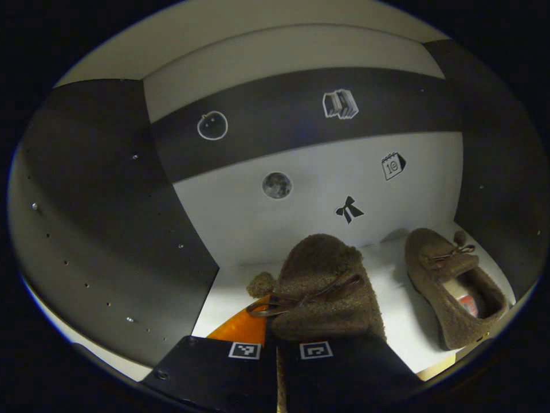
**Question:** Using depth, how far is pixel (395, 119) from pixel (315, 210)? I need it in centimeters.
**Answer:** 19.1 centimeters

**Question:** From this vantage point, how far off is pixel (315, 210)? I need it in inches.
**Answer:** 10.0 inches

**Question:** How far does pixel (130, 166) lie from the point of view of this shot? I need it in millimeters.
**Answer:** 171 millimeters

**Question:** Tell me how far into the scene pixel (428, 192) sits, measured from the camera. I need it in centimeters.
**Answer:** 22.5 centimeters

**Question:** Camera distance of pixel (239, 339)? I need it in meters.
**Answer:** 0.070 meters

